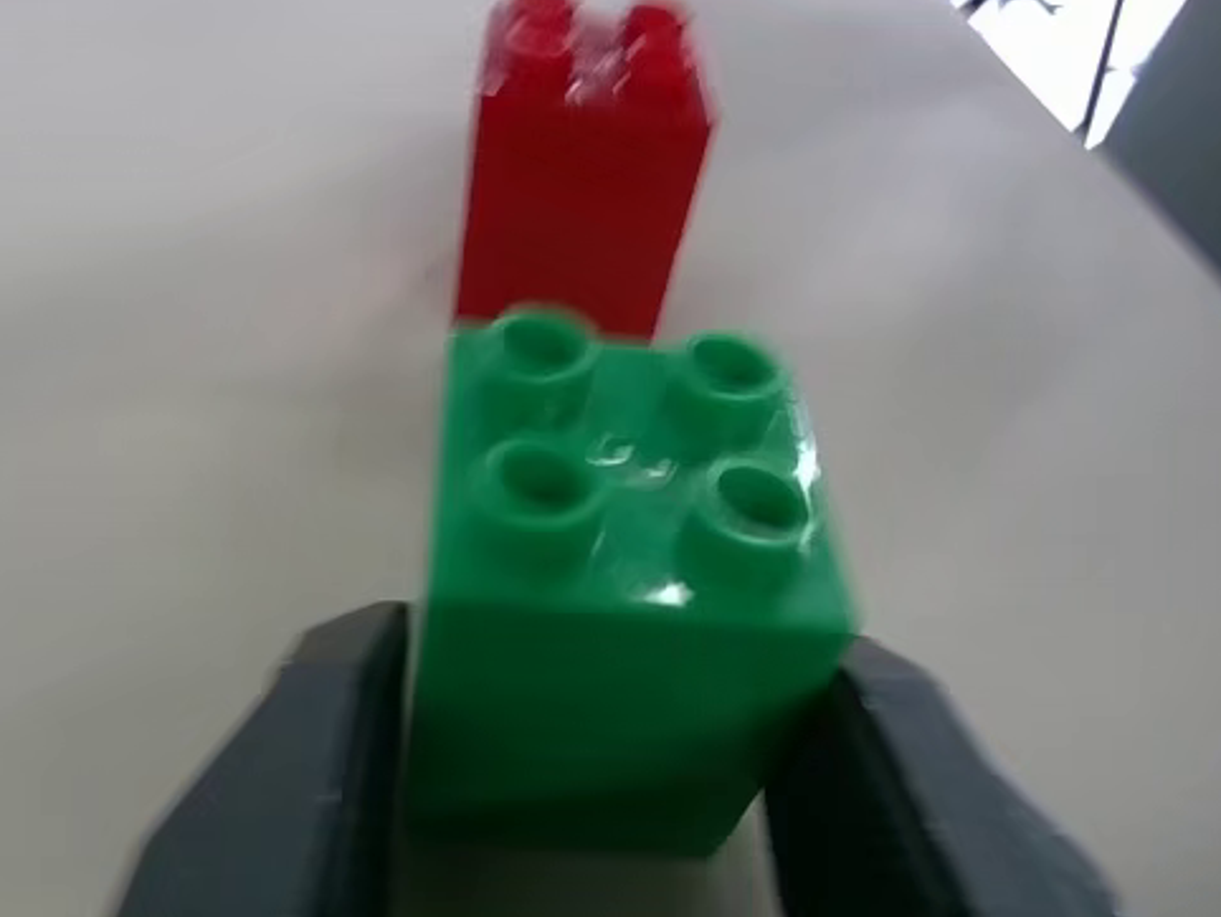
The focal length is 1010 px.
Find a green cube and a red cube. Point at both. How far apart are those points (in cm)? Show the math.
Green cube: at (621, 573), depth: about 7.8 cm
Red cube: at (583, 178), depth: about 13.2 cm
Offset in the image plane: about 5.2 cm
Depth offset = 13.2 - 7.8 = 5.4 cm
Straight-line distance = sqrt(offset in the image plane^2 + depth offset^2) = sqrt(5.2^2 + 5.4^2) = 7.5 cm
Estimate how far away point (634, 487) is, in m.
0.084
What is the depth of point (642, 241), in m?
0.138
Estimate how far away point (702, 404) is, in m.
0.089
